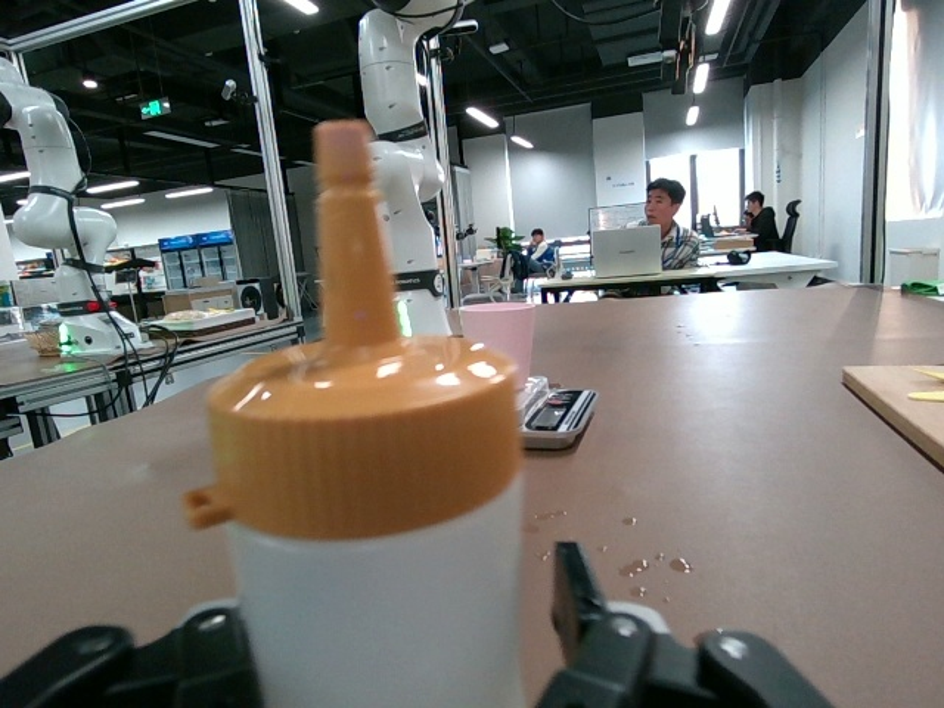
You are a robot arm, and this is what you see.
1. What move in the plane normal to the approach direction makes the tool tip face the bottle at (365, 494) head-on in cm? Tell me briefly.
Shift 0.5 cm to the left and 5.0 cm up.
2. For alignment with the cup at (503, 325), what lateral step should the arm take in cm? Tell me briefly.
Looks like 4.1 cm to the right.
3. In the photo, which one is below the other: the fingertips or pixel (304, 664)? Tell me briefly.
In the photo, pixel (304, 664) is below the fingertips.
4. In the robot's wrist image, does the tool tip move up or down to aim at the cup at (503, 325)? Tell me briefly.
Up.
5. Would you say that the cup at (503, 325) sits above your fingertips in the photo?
Yes.
